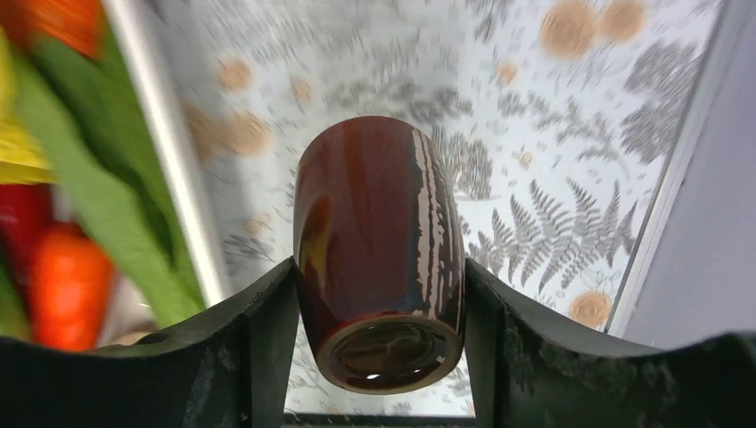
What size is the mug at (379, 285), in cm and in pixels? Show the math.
True span ~ 9.4 cm
Edge pixels: (379, 117), (379, 393)
Span in the image = 393 - 117 = 276 px
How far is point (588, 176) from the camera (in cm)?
30.3
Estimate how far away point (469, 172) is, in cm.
29.0
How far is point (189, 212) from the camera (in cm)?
19.3
